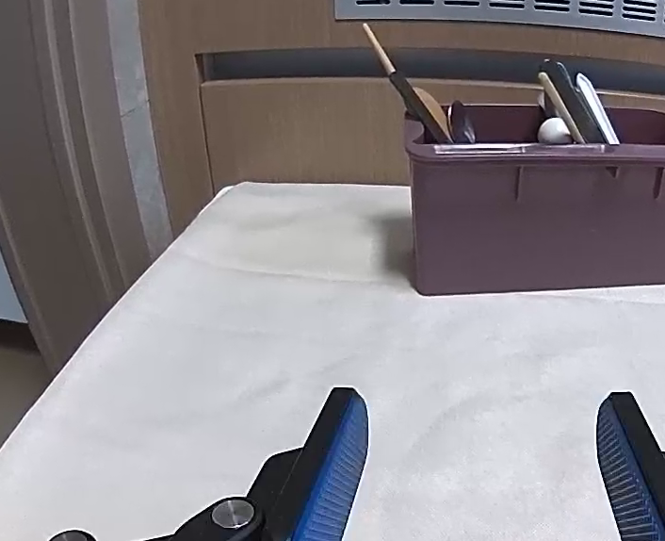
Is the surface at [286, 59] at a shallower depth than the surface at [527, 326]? no
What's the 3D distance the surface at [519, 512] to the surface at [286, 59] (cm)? 42.3
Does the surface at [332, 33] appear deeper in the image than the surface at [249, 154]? no
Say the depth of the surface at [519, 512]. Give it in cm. 22.2
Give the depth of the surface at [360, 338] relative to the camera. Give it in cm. 33.4
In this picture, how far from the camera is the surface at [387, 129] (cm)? 50.7
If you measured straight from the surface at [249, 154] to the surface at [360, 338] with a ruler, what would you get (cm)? 28.4
